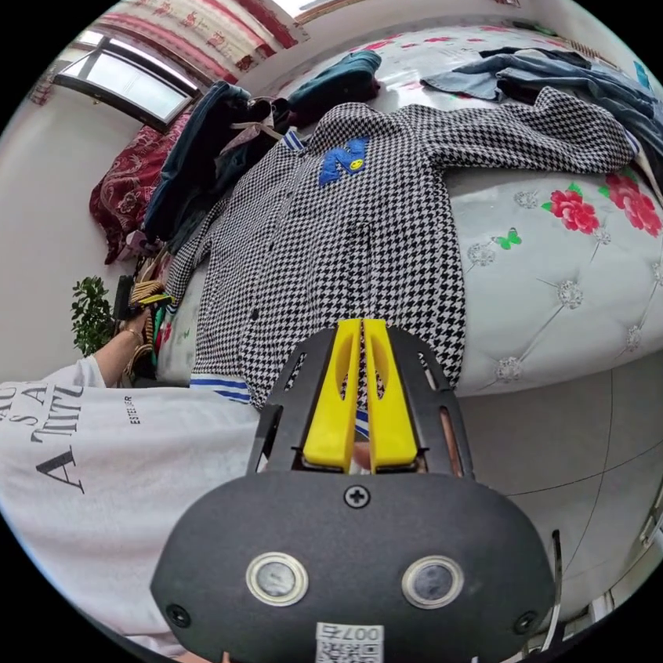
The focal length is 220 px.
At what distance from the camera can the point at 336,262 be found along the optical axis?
265mm

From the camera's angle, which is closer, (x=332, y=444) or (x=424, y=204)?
(x=332, y=444)

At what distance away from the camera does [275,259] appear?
0.330 metres

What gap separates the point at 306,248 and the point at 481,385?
0.949 feet

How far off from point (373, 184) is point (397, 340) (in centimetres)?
26.3

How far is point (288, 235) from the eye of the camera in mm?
331

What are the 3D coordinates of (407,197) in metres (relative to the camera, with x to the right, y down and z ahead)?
(0.090, -0.164, 0.228)

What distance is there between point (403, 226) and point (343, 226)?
0.263ft

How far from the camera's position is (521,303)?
0.169 m

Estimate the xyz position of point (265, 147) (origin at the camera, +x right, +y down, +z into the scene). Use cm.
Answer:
(-20.4, -52.5, 49.0)

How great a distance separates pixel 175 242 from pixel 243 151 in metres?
0.468

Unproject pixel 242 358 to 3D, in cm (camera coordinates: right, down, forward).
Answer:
(-14.1, 4.2, 33.2)

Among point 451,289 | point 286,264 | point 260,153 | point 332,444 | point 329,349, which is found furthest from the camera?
point 260,153

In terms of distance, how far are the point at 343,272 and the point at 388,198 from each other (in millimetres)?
113

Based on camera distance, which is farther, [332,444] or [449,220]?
[449,220]

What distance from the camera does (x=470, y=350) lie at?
0.636 feet

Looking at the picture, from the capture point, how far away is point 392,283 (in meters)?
0.234

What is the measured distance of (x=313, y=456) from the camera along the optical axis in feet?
0.202

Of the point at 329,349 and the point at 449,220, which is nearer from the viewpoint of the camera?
the point at 329,349

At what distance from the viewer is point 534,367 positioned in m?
0.161

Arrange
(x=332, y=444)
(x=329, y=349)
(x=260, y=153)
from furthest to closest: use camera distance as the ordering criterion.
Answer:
(x=260, y=153) → (x=329, y=349) → (x=332, y=444)

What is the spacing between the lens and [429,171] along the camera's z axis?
0.212 m

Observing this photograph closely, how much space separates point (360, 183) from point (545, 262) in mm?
258
